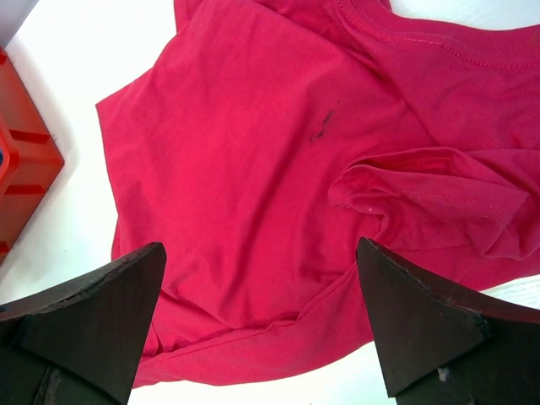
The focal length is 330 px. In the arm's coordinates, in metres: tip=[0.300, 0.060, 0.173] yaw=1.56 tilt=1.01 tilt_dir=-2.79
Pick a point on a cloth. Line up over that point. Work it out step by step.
Cloth: at (293, 128)
Spot straight below the gripper: (352, 233)
Error right in the image ≈ -0.049 m
Error up in the image ≈ 0.092 m
Image right, in the arm's axes = (cos(yaw), sin(yaw)) = (cos(1.56), sin(1.56)) = (0.011, 1.000)
Image up, in the arm's axes = (-sin(yaw), cos(yaw)) = (-1.000, 0.011)
Move = error right * image right + error up * image up = -0.049 * (0.011, 1.000) + 0.092 * (-1.000, 0.011) = (-0.093, -0.048) m
New position = tip + move = (0.300, 0.060) + (-0.093, -0.048) = (0.207, 0.012) m
Distance to move = sqrt((-0.093)^2 + (-0.048)^2) = 0.105 m
Lined up before moving (within 0.02 m)? 0.105 >= 0.02, so no
